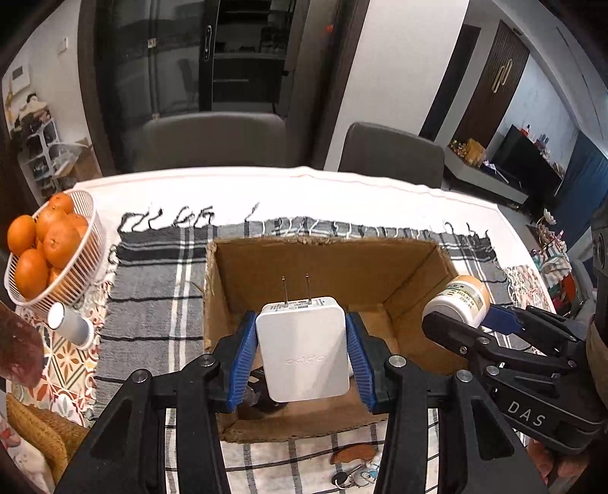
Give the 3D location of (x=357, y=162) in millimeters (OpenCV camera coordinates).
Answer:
(151, -257, 577)

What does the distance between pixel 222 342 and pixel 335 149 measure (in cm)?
147.6

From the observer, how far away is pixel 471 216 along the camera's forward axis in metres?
0.574

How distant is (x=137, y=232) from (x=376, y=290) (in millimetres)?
402

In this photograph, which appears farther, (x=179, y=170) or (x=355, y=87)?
(x=355, y=87)

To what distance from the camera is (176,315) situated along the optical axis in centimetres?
27.8

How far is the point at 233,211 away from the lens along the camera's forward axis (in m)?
0.406

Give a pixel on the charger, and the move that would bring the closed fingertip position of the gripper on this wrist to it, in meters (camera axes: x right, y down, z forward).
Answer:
(302, 350), offset (0.001, 0.010, -0.023)

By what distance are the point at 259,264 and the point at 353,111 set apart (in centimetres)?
130.9

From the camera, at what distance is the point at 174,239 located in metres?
0.348

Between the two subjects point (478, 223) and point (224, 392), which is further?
point (478, 223)

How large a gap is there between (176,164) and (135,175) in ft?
0.365

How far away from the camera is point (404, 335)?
0.939ft

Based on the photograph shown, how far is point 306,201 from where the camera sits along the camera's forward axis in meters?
0.454

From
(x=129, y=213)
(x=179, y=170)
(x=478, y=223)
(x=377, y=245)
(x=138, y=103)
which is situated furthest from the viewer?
(x=138, y=103)

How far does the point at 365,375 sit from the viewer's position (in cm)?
7.5

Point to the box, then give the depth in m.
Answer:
(323, 262), 0.221 m

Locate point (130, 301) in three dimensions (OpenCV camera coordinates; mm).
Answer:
(-249, 63, 271)

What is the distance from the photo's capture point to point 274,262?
0.682 ft
